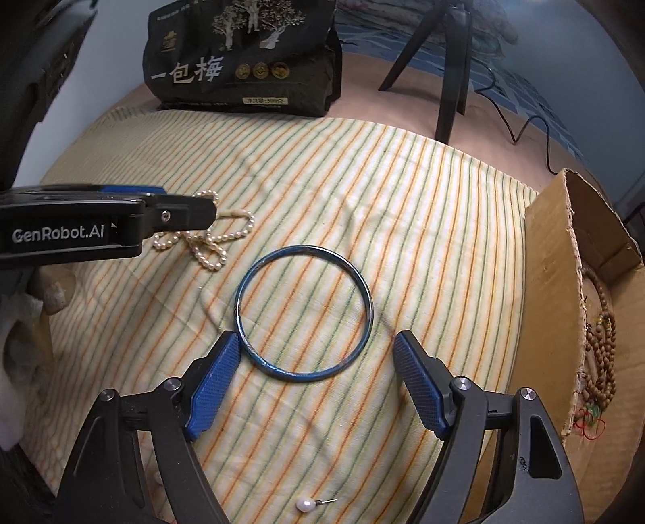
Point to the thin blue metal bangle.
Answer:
(302, 312)

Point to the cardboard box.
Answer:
(552, 282)

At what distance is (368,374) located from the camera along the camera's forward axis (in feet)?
0.357

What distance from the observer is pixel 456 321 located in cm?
11.9

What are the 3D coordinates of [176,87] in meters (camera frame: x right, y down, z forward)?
(-0.158, -0.204, 0.190)

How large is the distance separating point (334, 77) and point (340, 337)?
23.6 cm

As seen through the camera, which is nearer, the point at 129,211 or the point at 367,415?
the point at 129,211

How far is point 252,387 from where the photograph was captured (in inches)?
4.18

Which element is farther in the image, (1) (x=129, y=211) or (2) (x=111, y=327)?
(2) (x=111, y=327)

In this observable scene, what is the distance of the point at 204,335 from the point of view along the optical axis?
0.381 feet

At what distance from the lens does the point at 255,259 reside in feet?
0.442

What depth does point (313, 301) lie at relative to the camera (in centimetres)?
12.5

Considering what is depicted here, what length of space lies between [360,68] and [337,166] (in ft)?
0.864

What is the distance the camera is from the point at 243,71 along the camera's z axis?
168 millimetres

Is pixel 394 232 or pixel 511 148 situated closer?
pixel 394 232

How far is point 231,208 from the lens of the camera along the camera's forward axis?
152mm

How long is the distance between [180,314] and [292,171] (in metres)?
0.118

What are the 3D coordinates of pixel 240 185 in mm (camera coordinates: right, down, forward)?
(-54, -58, 161)

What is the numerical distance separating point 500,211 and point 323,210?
143 mm
